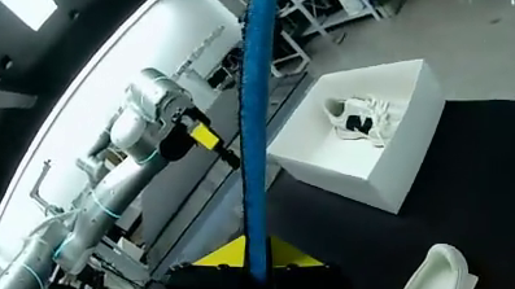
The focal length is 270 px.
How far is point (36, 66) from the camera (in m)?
3.42
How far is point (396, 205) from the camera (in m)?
0.47
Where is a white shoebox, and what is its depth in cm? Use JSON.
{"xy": [374, 175], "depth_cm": 42.8}
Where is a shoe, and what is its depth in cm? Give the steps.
Pixel: (357, 117)
Edge pixels: (359, 97), (359, 138)
Apparent size = 138 − 97 = 41 px
Real size ≈ 10.7 cm
Depth = focal length × real size / apparent size = 270 × 10.7 / 41 = 70.5 cm
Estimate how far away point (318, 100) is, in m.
0.79
